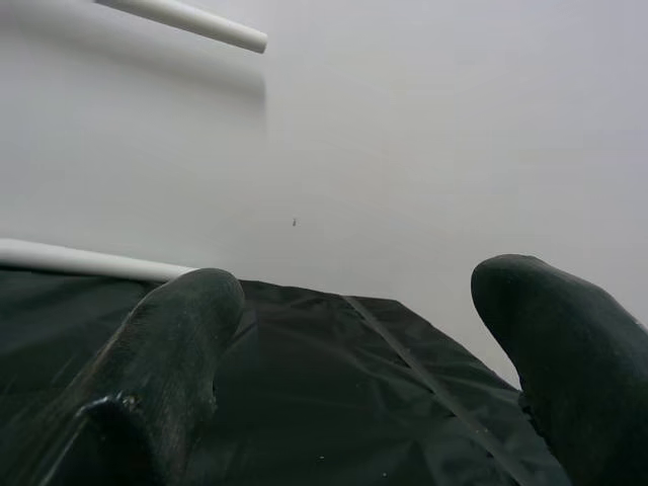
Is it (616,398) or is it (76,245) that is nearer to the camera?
(616,398)

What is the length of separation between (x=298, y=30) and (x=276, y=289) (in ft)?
1.18

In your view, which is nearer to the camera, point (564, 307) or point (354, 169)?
point (564, 307)

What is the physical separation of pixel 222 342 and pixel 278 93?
0.53m

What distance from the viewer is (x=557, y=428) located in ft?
0.24

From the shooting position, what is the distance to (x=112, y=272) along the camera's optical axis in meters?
0.53

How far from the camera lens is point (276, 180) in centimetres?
59.0

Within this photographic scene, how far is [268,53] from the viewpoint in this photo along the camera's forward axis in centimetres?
54.7

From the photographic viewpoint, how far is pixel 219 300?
0.287 ft

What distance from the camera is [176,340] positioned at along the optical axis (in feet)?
0.22

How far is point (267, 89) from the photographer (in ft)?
1.83

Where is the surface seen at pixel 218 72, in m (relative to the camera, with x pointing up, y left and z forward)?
(0.216, 0.138, 0.536)

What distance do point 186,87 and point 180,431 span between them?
1.765ft

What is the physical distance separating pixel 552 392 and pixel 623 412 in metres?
0.01

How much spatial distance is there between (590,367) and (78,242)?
1.954ft

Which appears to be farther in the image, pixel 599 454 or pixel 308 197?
pixel 308 197

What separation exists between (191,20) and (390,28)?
28.4 cm

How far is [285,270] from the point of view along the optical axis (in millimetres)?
614

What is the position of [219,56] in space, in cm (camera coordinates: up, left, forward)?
(23.5, 13.6, 53.0)

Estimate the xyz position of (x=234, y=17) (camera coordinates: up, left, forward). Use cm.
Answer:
(28.2, 11.5, 52.3)

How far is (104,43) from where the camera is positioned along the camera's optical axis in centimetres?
49.5
